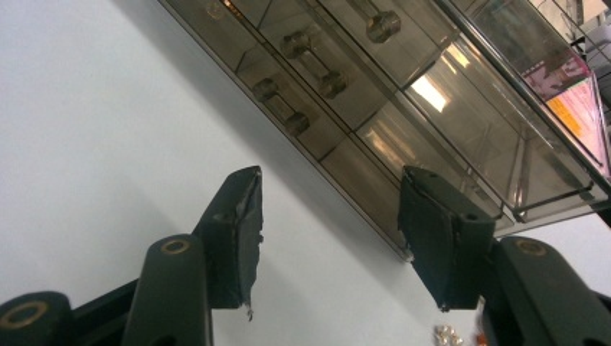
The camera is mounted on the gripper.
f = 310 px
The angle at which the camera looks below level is 52°.
